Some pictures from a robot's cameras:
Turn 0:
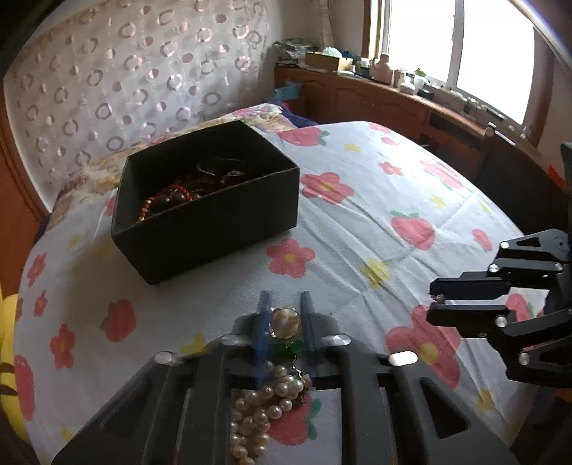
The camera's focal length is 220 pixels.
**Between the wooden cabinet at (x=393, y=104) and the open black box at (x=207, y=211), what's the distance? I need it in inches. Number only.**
55.0

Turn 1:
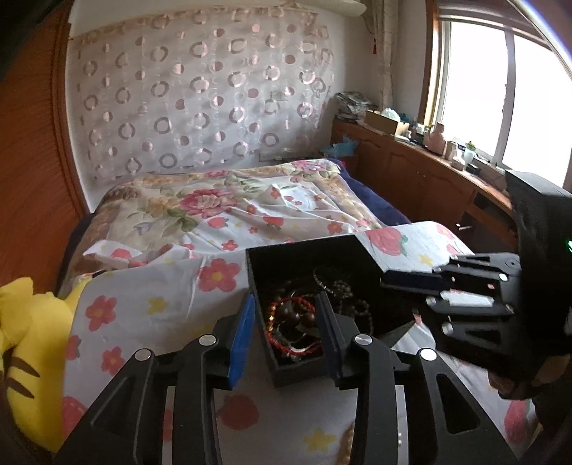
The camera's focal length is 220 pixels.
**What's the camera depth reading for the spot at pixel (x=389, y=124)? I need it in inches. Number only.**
54.4

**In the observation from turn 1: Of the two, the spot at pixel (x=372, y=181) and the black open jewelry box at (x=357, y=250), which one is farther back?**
spot at pixel (x=372, y=181)

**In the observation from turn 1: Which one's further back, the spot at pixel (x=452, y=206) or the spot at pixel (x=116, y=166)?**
spot at pixel (x=116, y=166)

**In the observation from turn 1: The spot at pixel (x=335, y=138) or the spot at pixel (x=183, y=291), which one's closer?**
spot at pixel (x=183, y=291)

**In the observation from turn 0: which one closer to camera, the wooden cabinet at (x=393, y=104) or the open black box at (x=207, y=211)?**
open black box

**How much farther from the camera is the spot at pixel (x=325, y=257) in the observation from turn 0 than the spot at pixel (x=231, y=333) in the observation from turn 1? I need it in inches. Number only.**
3.1

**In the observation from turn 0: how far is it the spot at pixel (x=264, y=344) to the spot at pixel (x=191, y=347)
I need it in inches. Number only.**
2.6

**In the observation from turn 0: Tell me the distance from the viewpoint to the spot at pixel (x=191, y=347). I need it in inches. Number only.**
4.6

